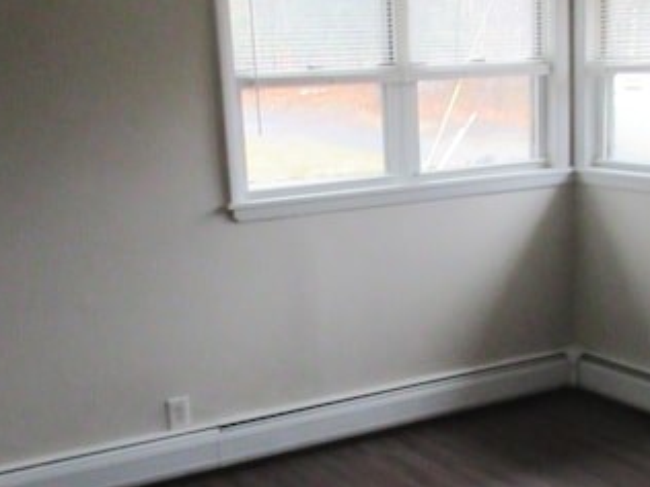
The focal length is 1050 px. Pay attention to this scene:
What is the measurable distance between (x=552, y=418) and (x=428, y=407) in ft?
1.83

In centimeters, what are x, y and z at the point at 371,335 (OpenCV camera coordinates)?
(20, 40, 451)

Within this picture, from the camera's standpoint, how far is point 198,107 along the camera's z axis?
4.04m

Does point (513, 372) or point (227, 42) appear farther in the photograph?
point (513, 372)

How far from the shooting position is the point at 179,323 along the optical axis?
410 centimetres

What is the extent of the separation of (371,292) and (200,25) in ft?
4.27

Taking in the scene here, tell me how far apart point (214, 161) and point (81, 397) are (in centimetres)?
102

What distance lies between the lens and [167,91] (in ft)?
13.1

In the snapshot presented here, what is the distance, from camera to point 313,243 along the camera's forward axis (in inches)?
171

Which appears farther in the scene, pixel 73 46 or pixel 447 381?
pixel 447 381

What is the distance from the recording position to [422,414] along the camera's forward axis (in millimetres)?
4621

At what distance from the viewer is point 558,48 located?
4.81 metres

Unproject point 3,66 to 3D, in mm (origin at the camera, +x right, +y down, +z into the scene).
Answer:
(-1089, -595, 3700)

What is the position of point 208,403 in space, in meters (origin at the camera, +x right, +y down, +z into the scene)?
(-0.46, 0.64, 4.18)

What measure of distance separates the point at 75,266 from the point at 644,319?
247 cm

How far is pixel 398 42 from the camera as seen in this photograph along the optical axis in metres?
4.42

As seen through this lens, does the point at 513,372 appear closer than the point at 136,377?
No

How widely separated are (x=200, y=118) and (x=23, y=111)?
0.65 m

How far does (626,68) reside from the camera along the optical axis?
15.2 ft

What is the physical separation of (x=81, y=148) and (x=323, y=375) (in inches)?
53.5

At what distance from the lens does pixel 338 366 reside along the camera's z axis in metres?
4.44
